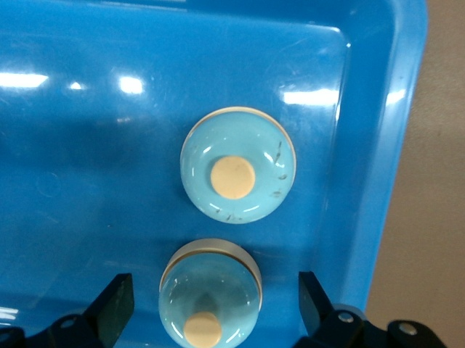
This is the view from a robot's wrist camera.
Report fingertip-to-pale blue bell at (211, 293) range.
about 1.5 centimetres
